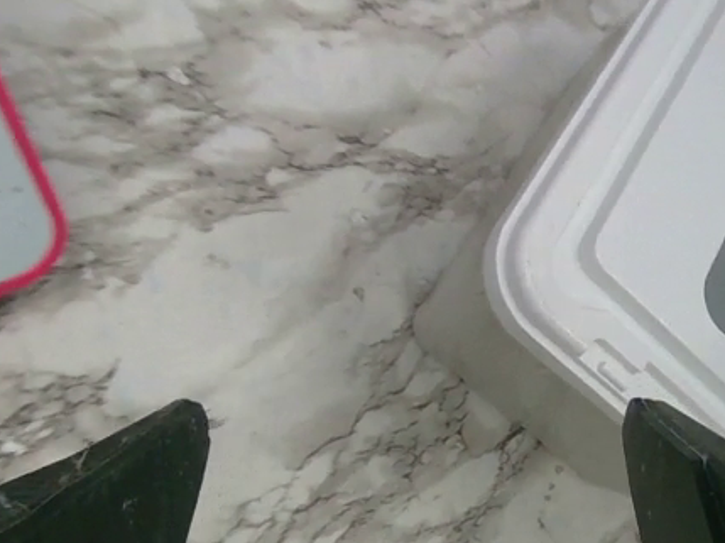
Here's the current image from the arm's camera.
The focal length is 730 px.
Going 0.1 m along the direction the fingers point: short of the lid near (703,242) still? (Y/N)
Answer:
Y
Sideways adjustment for the lid near (703,242)? Reply in plain English.
Answer:
Lining my fingers up with the lid near (703,242) takes a sideways move of 0.121 m to the right.
